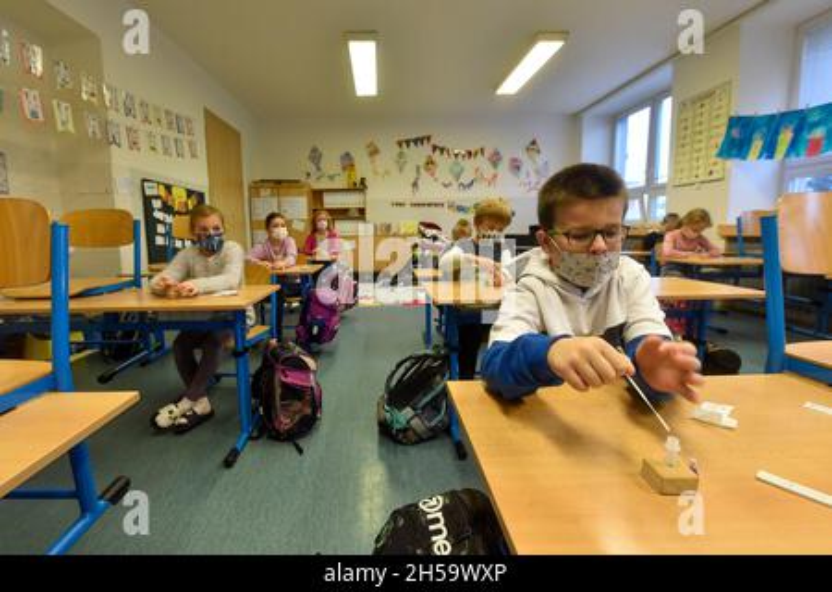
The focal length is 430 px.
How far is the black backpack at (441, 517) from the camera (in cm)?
74.9
